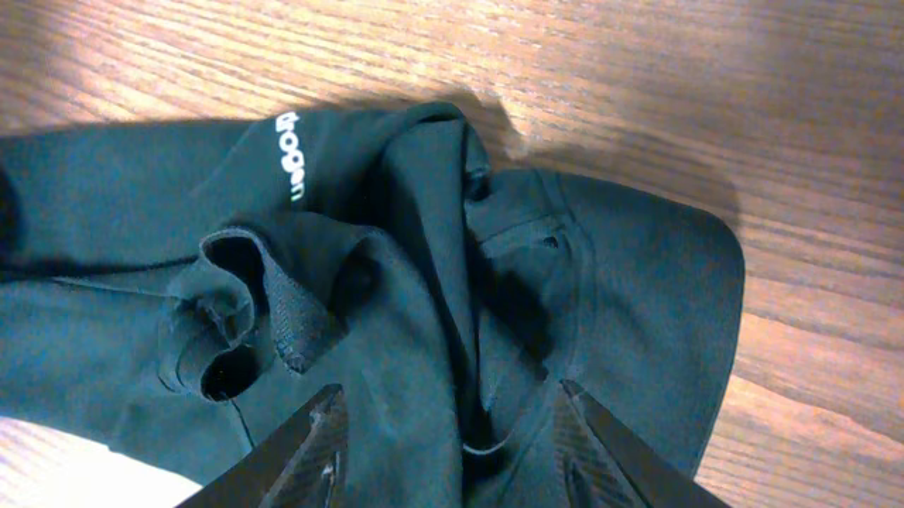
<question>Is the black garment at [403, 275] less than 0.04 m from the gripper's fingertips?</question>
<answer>No.</answer>
